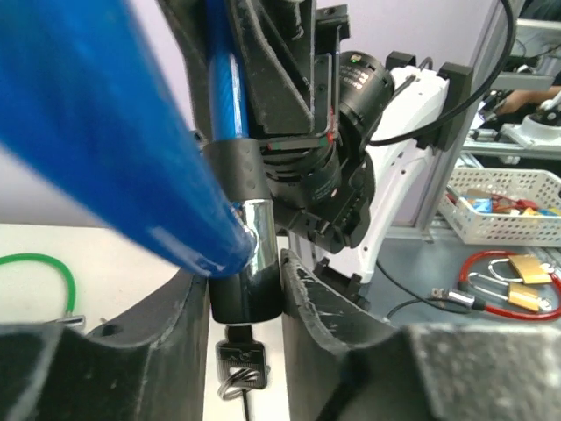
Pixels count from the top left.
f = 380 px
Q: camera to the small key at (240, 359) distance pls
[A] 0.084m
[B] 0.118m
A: [B]
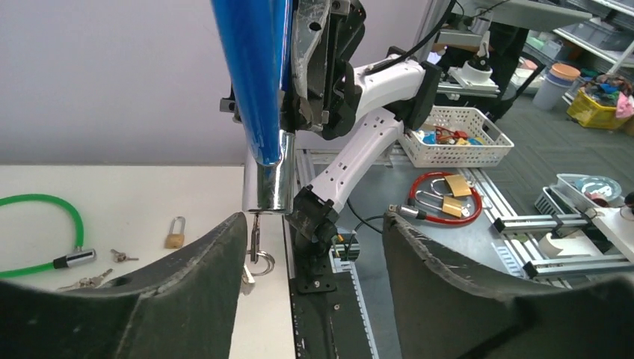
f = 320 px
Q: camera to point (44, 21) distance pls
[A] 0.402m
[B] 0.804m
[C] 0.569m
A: [C]
